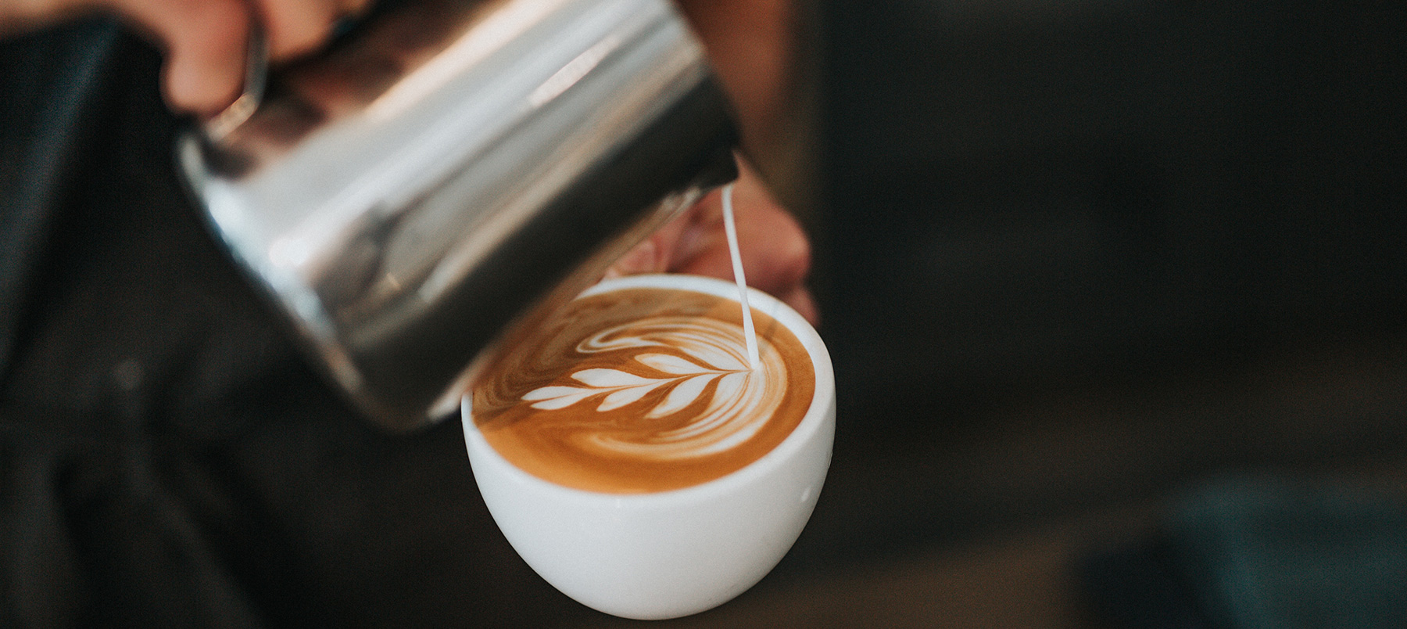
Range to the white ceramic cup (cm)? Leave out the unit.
24.1
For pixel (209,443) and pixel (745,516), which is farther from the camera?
pixel (209,443)
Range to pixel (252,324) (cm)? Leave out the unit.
34.7
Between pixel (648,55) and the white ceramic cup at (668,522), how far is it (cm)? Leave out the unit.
11.0
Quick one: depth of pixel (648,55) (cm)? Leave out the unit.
20.9
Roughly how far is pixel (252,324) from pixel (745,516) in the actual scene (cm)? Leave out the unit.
20.1
